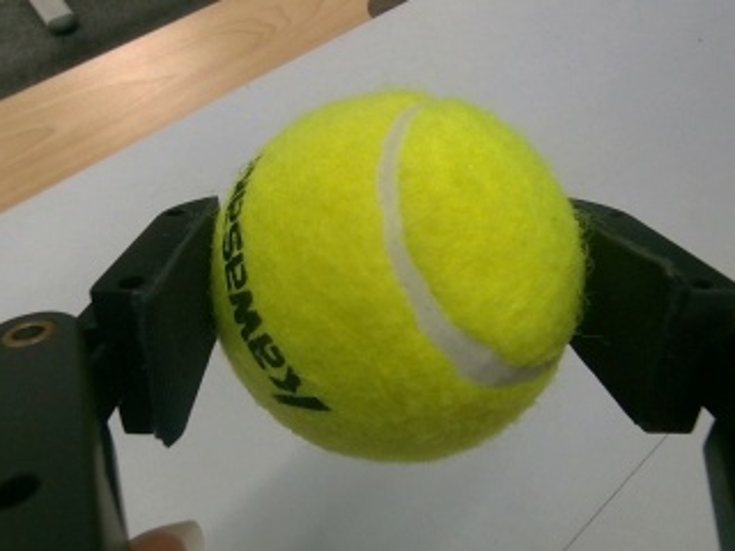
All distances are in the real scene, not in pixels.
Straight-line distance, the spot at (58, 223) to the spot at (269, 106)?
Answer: about 5.4 inches
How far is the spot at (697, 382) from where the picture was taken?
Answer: about 3.2 inches
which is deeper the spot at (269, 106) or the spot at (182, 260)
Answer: the spot at (269, 106)
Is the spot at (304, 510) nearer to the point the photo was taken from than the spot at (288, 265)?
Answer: no
